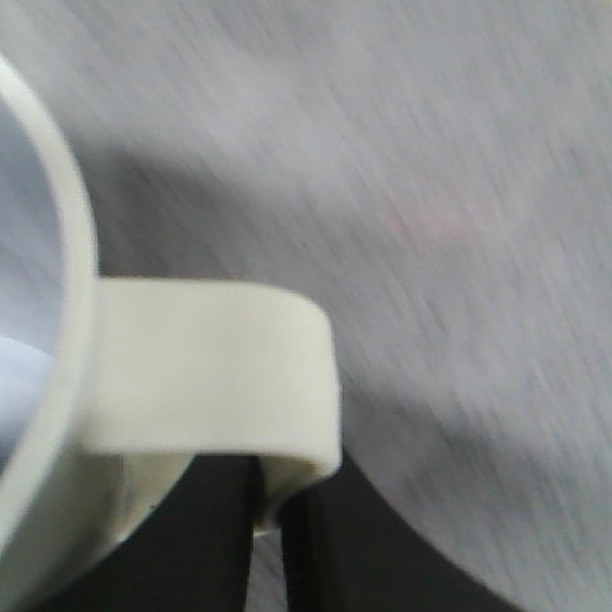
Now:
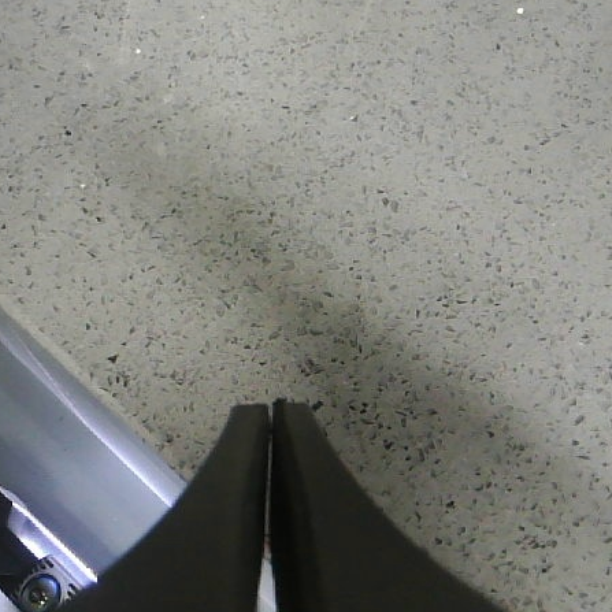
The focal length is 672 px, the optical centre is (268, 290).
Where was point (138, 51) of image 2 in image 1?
out of view
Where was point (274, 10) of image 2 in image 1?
out of view
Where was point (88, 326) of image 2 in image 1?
out of view
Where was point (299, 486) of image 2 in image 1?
on the gripper
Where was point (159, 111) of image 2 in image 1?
out of view
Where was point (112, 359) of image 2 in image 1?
out of view
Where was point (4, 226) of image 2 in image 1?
out of view
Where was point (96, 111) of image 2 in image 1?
out of view
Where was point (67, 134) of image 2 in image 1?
out of view
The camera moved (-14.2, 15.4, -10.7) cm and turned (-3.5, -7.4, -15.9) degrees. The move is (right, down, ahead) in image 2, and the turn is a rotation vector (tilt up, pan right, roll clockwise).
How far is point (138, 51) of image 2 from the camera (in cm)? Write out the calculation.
Match in image 1: out of view, so can't triangulate
Depth by eye ≈ 27.1 cm
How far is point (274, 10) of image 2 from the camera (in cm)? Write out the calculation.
Match in image 1: out of view, so can't triangulate
Depth by eye ≈ 28.5 cm
